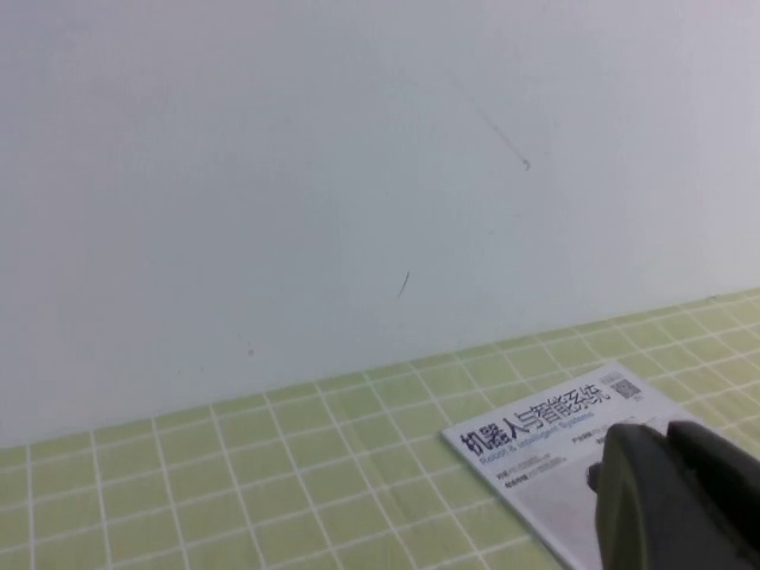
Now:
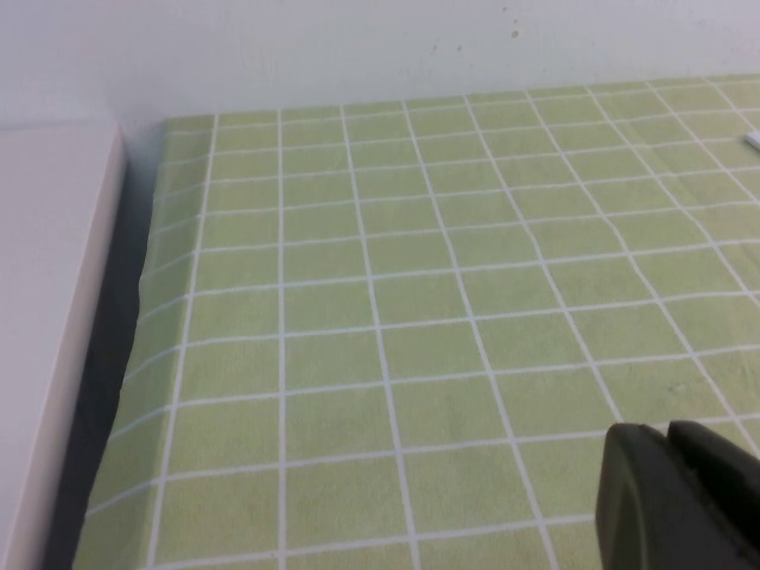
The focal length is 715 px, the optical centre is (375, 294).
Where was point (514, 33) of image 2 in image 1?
[249, 350]
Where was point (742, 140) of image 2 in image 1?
[439, 437]
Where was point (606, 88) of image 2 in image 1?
[332, 383]
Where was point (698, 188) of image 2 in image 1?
[406, 499]
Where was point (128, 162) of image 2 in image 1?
out of view
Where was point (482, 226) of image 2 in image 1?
out of view
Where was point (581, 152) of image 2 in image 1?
[313, 465]
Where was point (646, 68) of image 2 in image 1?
[363, 361]
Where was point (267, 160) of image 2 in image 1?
[15, 514]
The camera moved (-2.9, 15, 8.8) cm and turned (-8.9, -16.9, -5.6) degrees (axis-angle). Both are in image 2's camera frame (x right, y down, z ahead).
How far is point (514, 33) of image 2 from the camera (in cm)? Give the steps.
Match in image 1: (249, 350)
Lens distortion: small
Corrected for the turn = (249, 350) rotated by (8.9, 16.9, 5.6) degrees = (462, 236)
Disparity in y = 236 - 33 = 203 px
Pixels from centre = 236 - 294 = -58 px
Depth = (focal length · move down - pixels from centre · move ahead) / disparity = (715 · 15 - (-58) · 8.8) / 203 = (10725 - (-510.4)) / 203 = 11235.4 / 203 = 55.3 cm
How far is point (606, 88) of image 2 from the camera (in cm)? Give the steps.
Match in image 1: (332, 383)
Lens distortion: small
Corrected for the turn = (332, 383) rotated by (8.9, 16.9, 5.6) degrees = (543, 277)
Disparity in y = 277 - 88 = 189 px
Pixels from centre = 277 - 294 = -17 px
Depth = (focal length · move down - pixels from centre · move ahead) / disparity = (715 · 15 - (-17) · 8.8) / 189 = (10725 - (-149.6)) / 189 = 10874.6 / 189 = 57.5 cm
